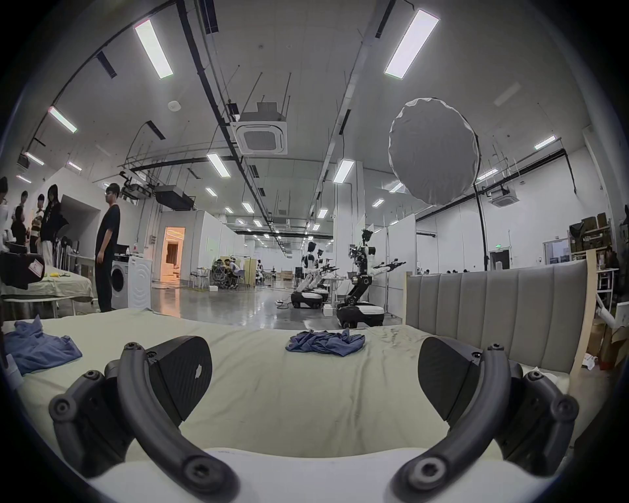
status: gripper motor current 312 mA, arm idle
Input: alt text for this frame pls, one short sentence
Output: Fisheye view from a robot gripper over a bed with crumpled blue cloth, in a large white workshop.
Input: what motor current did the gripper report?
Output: 312 mA
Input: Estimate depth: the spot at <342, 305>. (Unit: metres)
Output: 2.78 meters
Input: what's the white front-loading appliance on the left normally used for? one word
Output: Laundry
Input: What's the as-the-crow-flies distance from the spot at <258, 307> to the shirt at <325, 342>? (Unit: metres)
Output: 3.59 meters
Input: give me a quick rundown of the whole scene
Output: A wide fisheye shot shows two black gripper fingers over a bed with a pale green sheet and a padded grey headboard. Behind it is a big white hall with bright ceiling lights, some robots on wheeled bases and a round grey panel on a stand. Several people are standing on the left.
